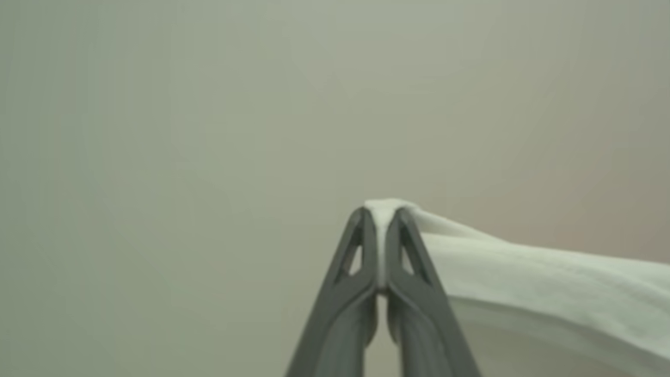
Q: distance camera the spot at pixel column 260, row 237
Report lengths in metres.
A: 0.512 metres
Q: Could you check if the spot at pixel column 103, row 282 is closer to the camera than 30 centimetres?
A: No
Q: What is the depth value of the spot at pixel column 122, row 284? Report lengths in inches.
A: 21.2 inches
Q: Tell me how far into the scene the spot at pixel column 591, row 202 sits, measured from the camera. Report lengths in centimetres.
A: 45.6 centimetres
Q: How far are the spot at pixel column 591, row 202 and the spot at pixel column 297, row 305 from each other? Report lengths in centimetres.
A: 36.4 centimetres
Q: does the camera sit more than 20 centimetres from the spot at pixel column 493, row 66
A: Yes
